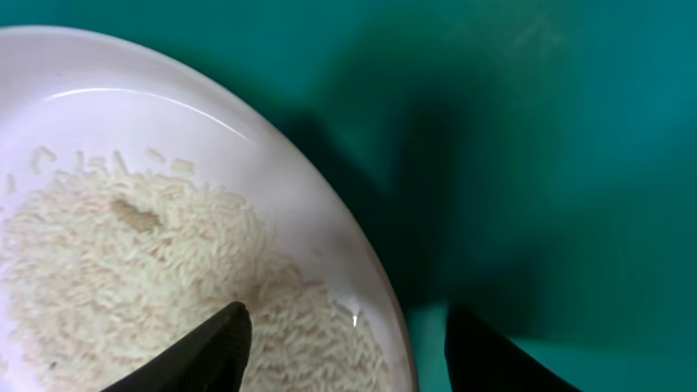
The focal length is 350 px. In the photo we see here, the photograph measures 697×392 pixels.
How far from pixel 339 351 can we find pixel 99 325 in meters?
0.08

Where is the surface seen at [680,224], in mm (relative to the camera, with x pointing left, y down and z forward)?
(-76, 6, 81)

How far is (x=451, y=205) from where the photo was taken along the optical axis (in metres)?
0.09

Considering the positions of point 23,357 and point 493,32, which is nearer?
point 493,32

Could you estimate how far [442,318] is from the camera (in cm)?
9.9

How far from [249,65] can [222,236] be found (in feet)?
0.16

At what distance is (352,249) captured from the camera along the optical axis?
0.10 meters

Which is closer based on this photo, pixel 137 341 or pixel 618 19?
pixel 618 19

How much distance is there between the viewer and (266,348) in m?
0.11

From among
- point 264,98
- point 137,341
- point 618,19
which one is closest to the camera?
point 618,19

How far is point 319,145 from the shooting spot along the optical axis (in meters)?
0.10

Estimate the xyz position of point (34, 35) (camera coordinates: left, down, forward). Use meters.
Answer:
(0.092, -0.047, 0.102)

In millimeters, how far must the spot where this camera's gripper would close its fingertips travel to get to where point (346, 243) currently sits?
21

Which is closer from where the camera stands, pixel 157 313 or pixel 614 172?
pixel 614 172

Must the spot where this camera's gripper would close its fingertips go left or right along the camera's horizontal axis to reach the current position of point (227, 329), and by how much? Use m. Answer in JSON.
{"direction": "left", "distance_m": 0.027}

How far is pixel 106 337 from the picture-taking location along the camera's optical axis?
11.9cm

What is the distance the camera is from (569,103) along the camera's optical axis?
0.08 m

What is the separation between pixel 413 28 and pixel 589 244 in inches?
2.67

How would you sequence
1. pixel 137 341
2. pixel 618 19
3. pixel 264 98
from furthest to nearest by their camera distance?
pixel 137 341 > pixel 264 98 > pixel 618 19

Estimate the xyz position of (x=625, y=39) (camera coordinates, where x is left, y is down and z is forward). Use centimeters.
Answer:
(-5.9, -3.4, 7.5)

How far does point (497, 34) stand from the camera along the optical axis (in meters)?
0.08

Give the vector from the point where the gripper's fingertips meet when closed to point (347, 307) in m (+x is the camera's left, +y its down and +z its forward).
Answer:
(0.000, -0.002, 0.006)

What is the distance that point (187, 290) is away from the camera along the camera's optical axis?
4.25 inches

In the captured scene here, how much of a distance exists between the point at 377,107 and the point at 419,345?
0.225 feet

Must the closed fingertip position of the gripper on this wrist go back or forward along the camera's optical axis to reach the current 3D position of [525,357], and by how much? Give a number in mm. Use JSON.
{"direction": "back", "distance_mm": 30}

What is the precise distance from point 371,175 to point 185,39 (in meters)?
0.06
